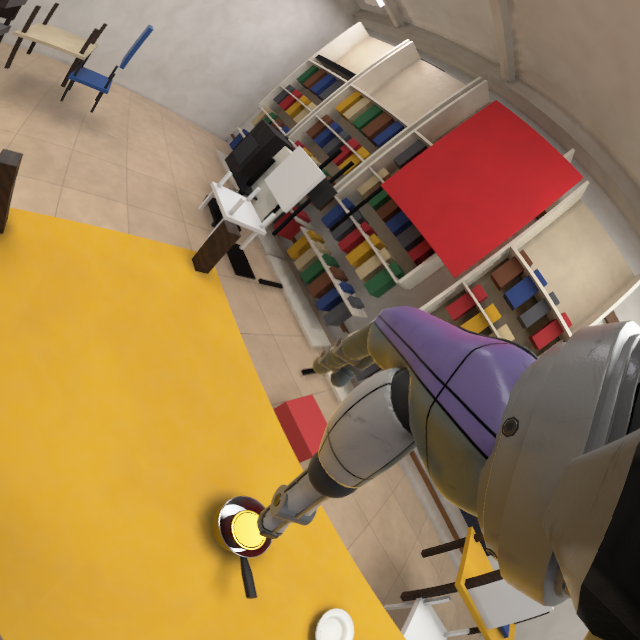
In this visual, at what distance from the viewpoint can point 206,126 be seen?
14.298ft

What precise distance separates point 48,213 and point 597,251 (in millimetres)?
4288

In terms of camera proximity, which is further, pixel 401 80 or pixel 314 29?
pixel 314 29

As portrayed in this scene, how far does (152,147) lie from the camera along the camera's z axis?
8.705 feet

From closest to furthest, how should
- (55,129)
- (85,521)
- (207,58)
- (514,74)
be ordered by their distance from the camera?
(85,521), (55,129), (514,74), (207,58)

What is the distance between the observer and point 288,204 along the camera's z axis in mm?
2255

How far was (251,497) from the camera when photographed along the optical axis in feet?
1.847

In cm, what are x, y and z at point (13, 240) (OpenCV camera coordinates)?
(-75.5, -19.6, 41.8)

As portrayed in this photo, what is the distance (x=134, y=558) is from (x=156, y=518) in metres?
0.100

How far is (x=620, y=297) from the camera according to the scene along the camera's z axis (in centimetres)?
143.7

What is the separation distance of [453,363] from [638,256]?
3.567m

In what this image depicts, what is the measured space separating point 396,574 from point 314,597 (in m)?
1.947

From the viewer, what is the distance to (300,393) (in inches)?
92.09

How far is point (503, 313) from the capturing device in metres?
2.248

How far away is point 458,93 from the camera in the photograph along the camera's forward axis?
2145 millimetres

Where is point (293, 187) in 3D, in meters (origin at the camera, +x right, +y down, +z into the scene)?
(-0.218, -1.091, 2.243)

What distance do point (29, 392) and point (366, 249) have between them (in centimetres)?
265.7

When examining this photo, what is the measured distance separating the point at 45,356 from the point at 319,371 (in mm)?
591

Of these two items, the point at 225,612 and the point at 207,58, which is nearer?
the point at 225,612

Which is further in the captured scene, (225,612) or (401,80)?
(401,80)

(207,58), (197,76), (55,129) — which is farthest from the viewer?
(197,76)

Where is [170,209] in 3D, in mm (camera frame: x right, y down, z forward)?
(-1384, -1023, 2343)

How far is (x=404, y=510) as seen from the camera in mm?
2386
